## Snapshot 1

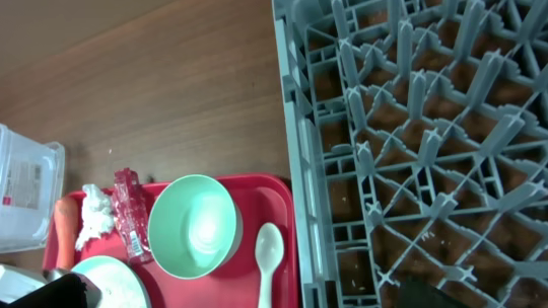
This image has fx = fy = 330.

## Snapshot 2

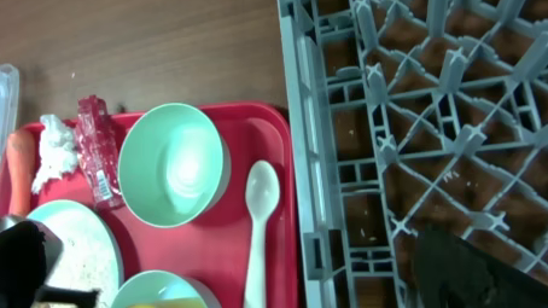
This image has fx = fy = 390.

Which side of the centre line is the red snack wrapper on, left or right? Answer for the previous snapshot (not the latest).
left

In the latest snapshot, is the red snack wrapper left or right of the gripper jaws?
left

